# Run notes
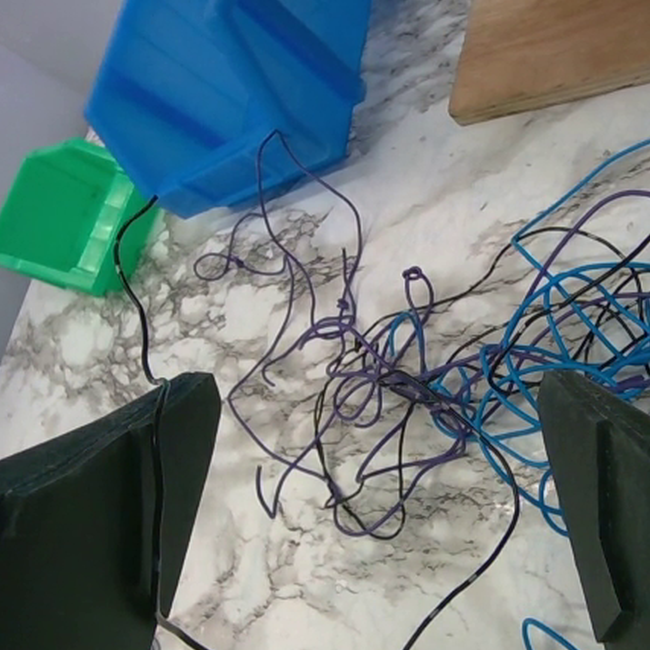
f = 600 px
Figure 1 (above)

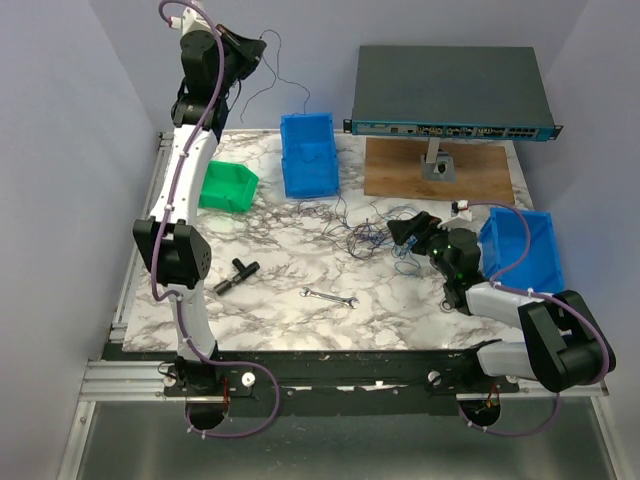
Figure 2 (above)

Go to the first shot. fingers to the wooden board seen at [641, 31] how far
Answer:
The distance from the fingertips to the wooden board seen at [641, 31] is 20.7 cm.
